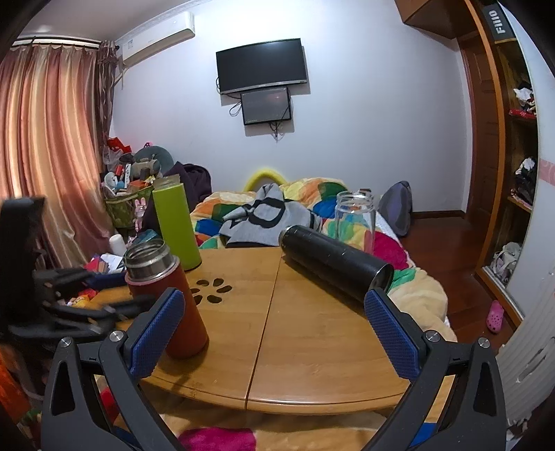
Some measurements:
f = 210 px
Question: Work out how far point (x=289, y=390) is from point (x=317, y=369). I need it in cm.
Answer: 4 cm.

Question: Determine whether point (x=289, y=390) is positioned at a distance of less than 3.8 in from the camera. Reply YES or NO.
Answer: NO.

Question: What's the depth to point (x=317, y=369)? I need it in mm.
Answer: 180 mm.

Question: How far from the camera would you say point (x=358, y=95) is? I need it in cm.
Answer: 145 cm.

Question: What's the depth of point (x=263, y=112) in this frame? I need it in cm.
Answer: 157 cm.

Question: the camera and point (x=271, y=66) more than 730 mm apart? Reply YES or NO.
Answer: YES.

